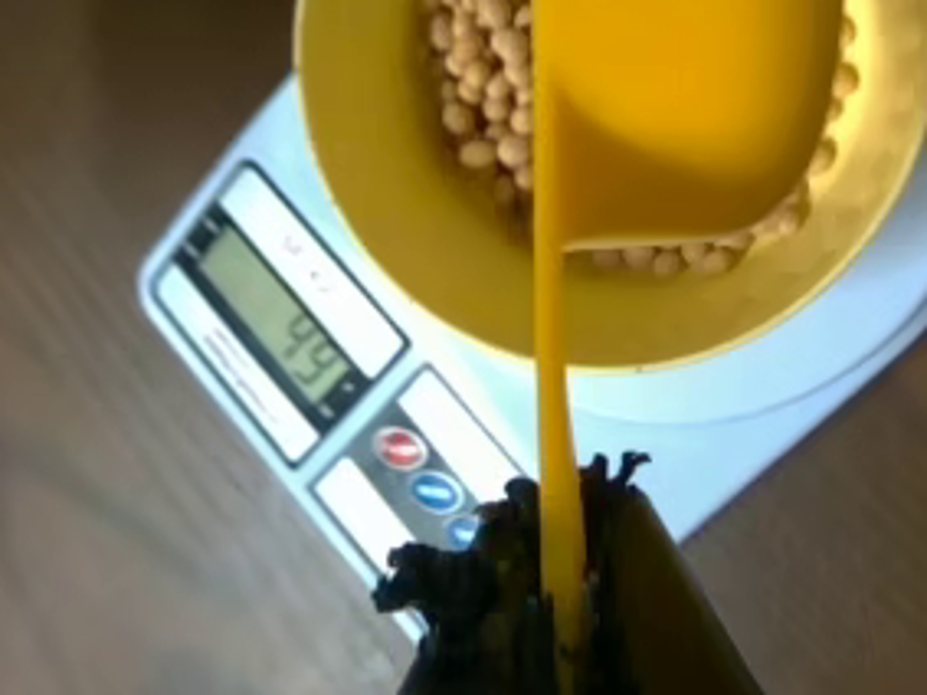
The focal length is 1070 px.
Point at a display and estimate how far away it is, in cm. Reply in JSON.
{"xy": [244, 283], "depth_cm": 29.0}
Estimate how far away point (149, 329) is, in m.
0.32
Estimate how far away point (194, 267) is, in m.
0.29
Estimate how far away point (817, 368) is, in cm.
22.6
